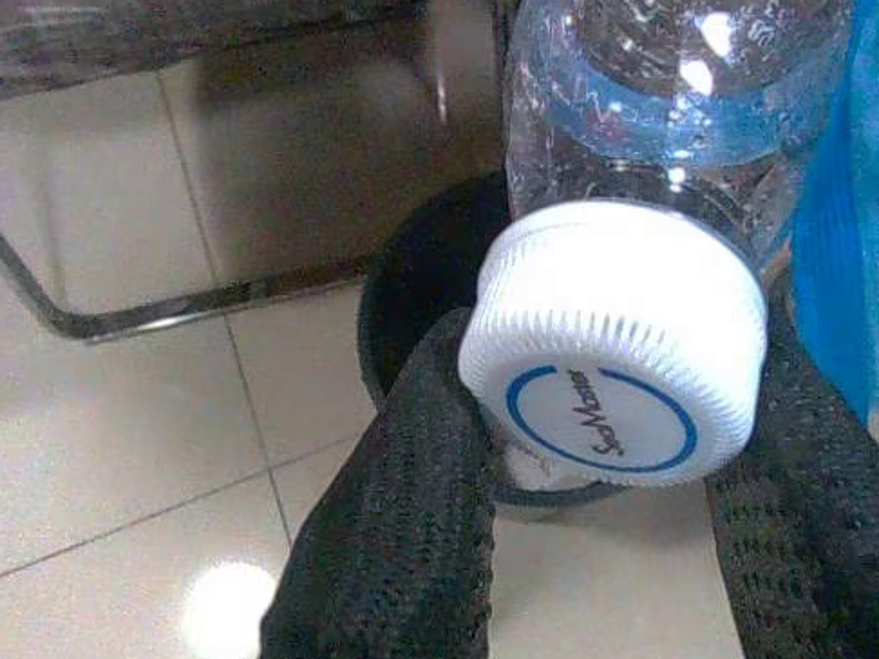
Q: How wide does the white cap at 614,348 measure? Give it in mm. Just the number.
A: 28
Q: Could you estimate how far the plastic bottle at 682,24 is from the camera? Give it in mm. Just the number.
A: 89
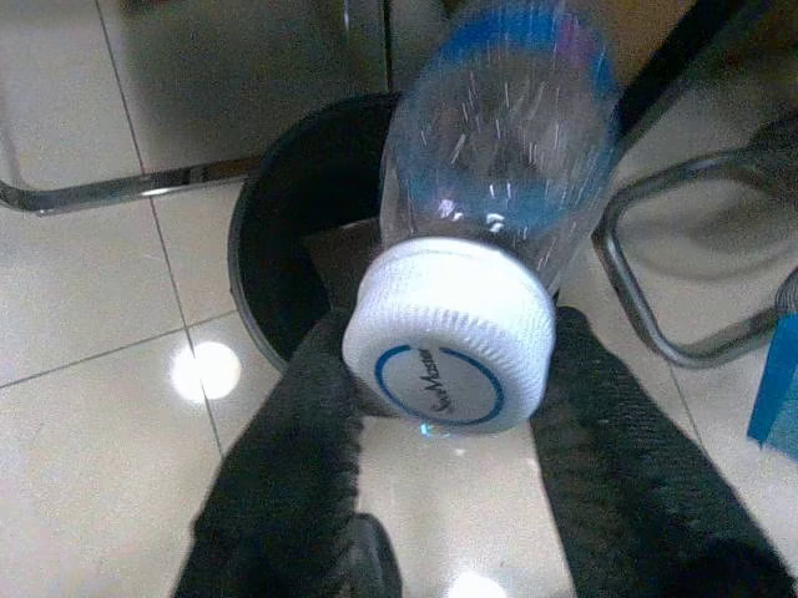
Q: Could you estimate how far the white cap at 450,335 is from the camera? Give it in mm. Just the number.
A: 64
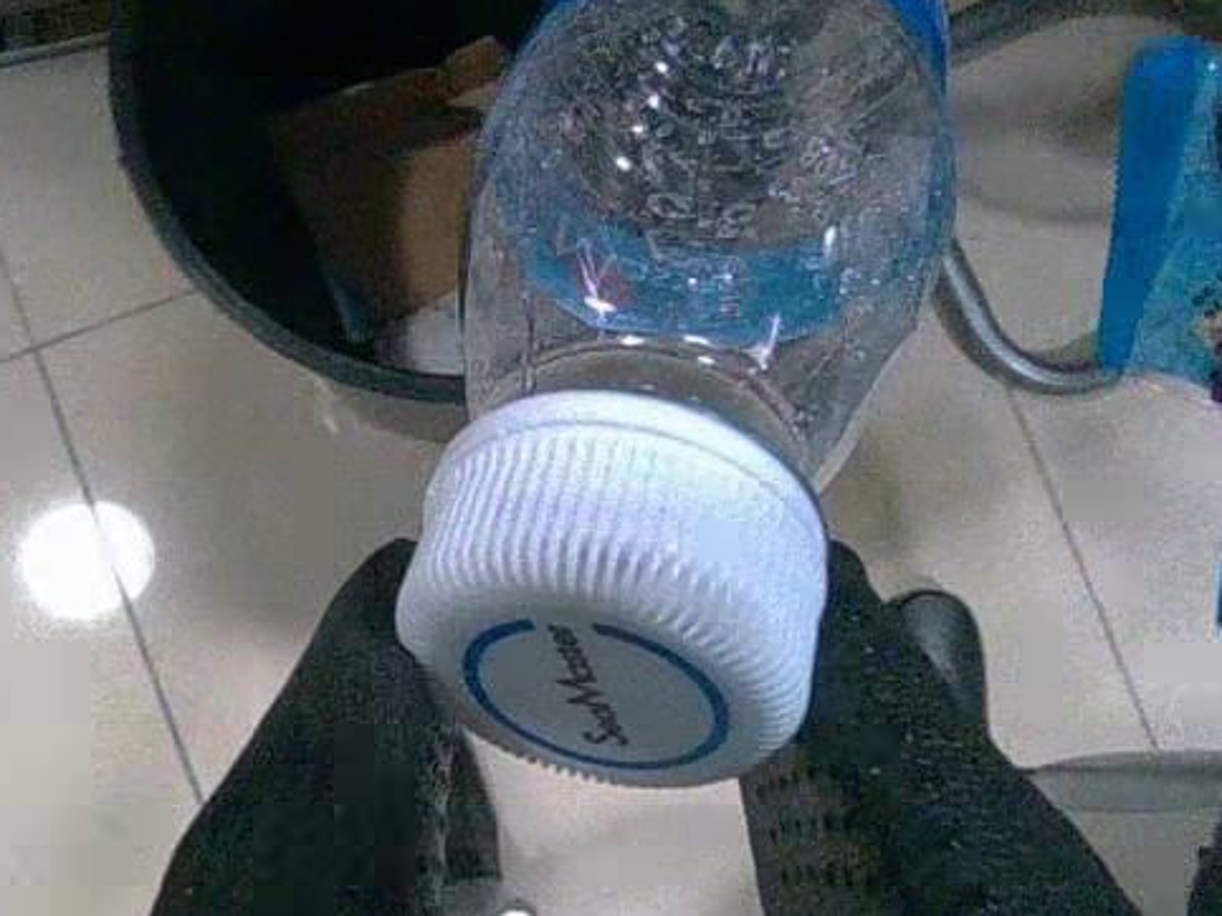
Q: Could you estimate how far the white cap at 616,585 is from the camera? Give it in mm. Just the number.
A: 63
